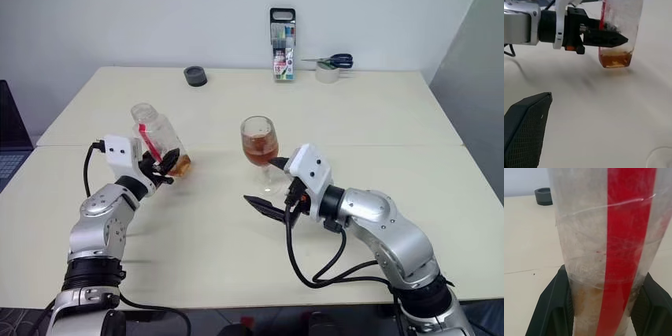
- 22 centimeters — is the spot at pixel [567, 12] closer than that to the camera? (Y/N)
- N
- 20 centimeters — is the spot at pixel [632, 21] closer than that to the camera? (Y/N)
- N
- 10 centimeters — is the spot at pixel [530, 145] closer than that to the camera? (Y/N)
- Y
- 20 centimeters — is the spot at pixel [630, 150] closer than that to the camera? (Y/N)
- N
- 50 centimeters — is the spot at pixel [605, 42] closer than that to the camera? (Y/N)
- Y
- 80 centimeters — is the spot at pixel [583, 81] closer than that to the camera? (Y/N)
- Y
- What is the depth value of the spot at pixel [565, 2] in centimetres?
- Estimated at 30.0 centimeters.
- What's the distance between the spot at pixel [630, 150] and the spot at pixel [530, 145] in centimetres?
- My estimate is 19.5 centimeters.
